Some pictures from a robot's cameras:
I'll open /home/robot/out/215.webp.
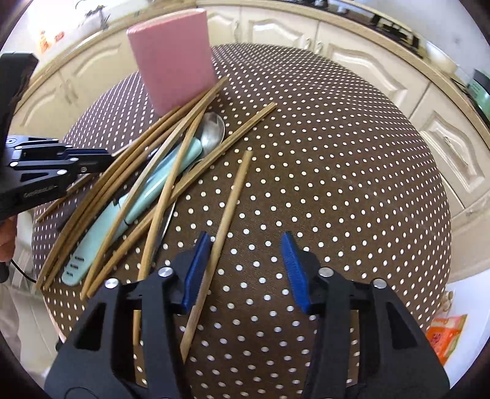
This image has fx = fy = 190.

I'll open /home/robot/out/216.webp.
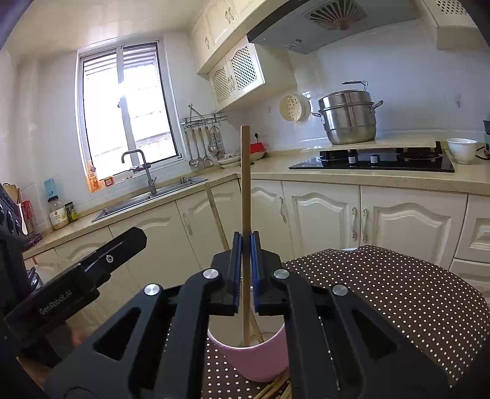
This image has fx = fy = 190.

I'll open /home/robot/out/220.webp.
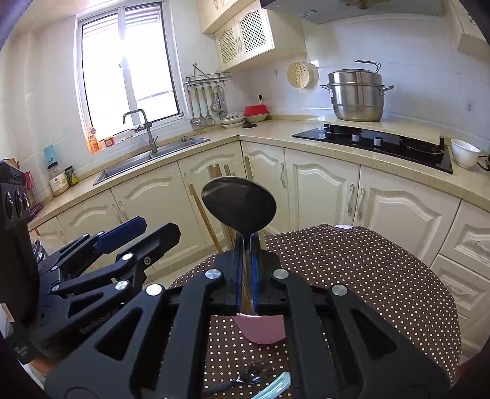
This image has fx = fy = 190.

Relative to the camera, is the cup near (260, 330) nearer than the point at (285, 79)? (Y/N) Y.
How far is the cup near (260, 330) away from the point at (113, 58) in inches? Roughly 76.2 inches.
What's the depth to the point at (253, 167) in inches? Roughly 47.2 inches.
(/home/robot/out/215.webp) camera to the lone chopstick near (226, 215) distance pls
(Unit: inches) Roughly 5.2 inches.
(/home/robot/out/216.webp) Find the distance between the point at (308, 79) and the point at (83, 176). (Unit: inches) Roughly 73.9 inches.
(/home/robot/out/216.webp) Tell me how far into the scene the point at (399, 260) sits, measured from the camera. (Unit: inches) Roughly 9.8 inches.
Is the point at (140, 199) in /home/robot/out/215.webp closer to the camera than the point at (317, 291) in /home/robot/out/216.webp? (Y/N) N.
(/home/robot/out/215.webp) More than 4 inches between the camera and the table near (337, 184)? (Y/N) Y.
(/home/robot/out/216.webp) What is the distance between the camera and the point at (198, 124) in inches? Roughly 63.1 inches.
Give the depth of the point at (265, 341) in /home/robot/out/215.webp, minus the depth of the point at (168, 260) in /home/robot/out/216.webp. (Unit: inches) -35.9 inches.
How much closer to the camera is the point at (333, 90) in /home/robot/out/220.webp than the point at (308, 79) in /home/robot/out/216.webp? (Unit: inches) 15.9 inches.
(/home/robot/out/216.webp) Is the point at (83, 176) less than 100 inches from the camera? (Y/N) Y.
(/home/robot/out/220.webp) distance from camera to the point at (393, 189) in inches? Roughly 19.2 inches.
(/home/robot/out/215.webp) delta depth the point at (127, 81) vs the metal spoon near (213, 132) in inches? Roughly 2.9 inches.
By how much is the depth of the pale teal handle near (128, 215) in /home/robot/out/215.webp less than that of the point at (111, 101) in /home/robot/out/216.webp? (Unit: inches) 44.2 inches.
